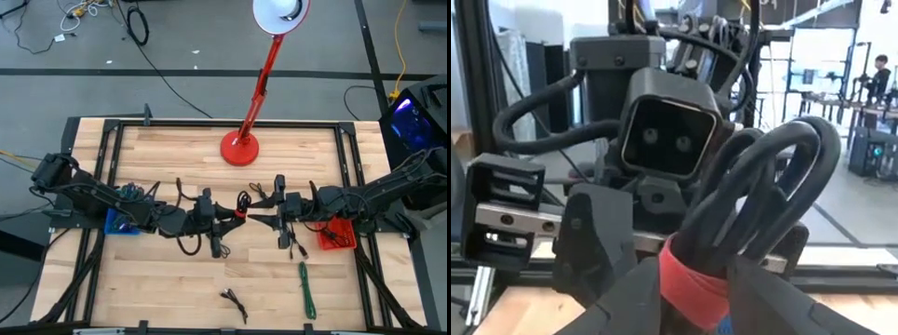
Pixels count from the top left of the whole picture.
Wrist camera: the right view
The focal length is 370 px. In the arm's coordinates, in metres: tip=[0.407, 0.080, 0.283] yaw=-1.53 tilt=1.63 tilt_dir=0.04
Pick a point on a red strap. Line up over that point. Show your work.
Red strap: at (698, 294)
Spot straight below the gripper: (697, 295)
Error right in the image ≈ 0.000 m
Error up in the image ≈ -0.001 m
Image right, in the arm's axes = (cos(yaw), sin(yaw)) = (cos(-1.53), sin(-1.53)) = (0.041, -0.999)
Image up, in the arm's axes = (-sin(yaw), cos(yaw)) = (0.999, 0.041)
Move = error right × image right + error up × image up = 0.000 × (0.041, -0.999) + (-0.001) × (0.999, 0.041) = (-0.001, 0.000) m
Target = tip + move = (0.407, 0.080) + (-0.001, 0.000) = (0.406, 0.080) m
Distance to move = √((-0.001)² + 0.000²) = 0.001 m
Lined up to begin with (within 0.02 m)? 0.001 < 0.02, so yes
